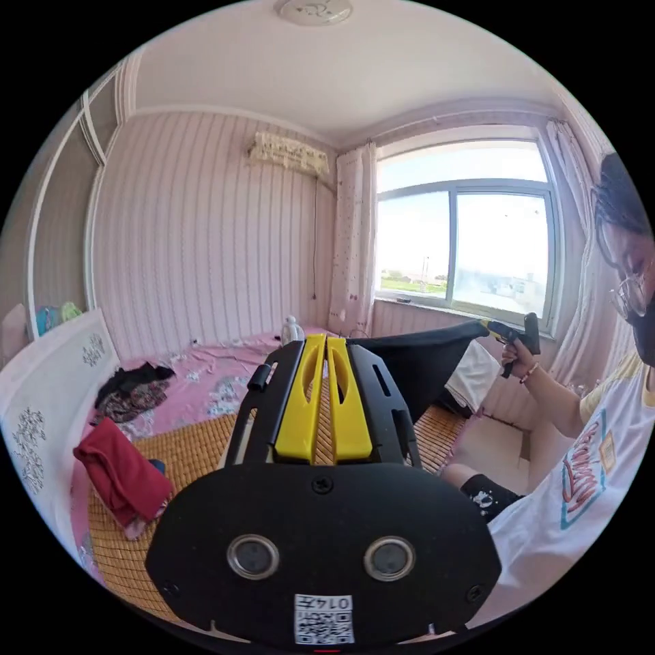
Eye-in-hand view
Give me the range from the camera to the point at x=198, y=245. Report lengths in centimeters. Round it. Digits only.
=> 154
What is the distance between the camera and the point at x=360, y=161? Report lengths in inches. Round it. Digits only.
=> 80
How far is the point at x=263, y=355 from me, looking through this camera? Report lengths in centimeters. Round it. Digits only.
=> 167
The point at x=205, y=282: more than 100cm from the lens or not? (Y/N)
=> Y
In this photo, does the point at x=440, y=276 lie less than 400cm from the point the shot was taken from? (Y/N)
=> Y
